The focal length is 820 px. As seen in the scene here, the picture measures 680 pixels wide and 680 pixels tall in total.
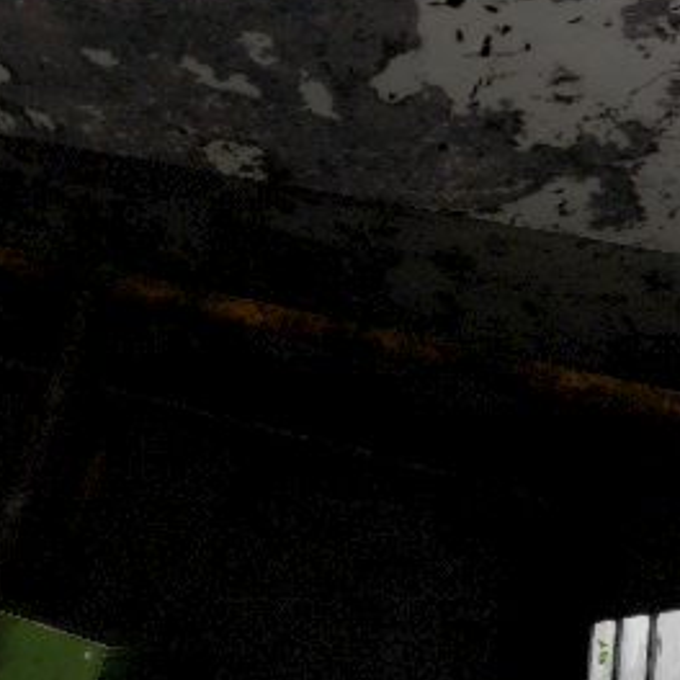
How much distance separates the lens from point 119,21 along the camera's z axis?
5.53m

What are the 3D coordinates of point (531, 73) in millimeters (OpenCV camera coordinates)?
(1165, -1722, 5385)

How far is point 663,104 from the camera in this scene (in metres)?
5.47

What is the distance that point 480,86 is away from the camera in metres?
5.58

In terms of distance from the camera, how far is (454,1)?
4.89 meters

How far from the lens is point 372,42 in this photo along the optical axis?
210 inches

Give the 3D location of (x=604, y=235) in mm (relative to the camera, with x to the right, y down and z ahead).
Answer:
(2031, -892, 7078)

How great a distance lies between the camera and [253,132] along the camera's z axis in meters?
6.57

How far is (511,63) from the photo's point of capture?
5.32 m

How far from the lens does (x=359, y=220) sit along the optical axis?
25.0 feet

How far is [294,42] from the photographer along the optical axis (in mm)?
5451
